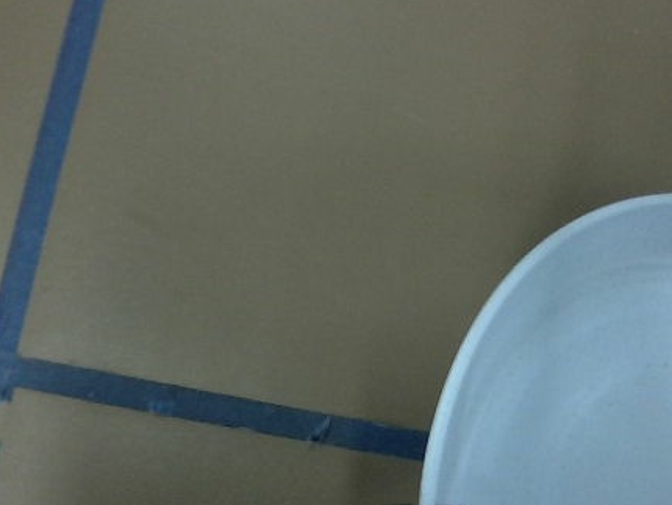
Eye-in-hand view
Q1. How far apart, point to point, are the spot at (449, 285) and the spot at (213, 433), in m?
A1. 0.10

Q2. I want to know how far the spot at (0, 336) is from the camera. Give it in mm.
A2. 243

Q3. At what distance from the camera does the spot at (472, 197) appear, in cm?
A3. 26

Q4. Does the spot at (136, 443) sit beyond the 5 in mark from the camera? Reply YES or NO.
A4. YES

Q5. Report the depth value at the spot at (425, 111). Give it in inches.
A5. 10

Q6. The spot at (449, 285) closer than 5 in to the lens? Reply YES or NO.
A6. NO

